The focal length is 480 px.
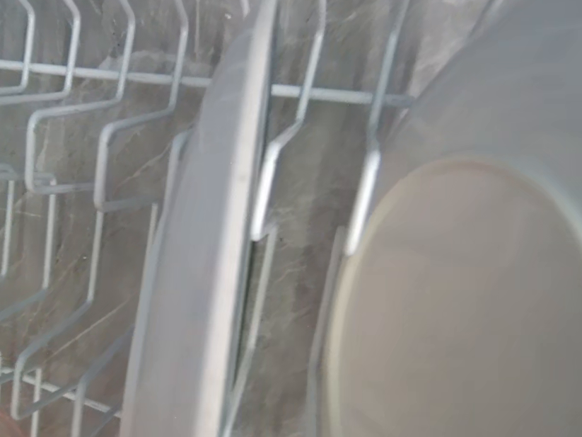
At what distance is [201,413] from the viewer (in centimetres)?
6.3

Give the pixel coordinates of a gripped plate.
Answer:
[199, 277]

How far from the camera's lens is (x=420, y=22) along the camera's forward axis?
0.210 metres

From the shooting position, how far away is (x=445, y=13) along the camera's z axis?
0.686 ft

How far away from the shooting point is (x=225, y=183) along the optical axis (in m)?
0.070

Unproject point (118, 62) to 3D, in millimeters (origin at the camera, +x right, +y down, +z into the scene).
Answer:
(-83, -70, 219)

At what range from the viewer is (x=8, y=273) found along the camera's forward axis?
9.23 inches

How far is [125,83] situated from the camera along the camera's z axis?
0.718ft

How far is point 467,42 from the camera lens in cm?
20.6

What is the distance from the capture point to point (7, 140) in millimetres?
227
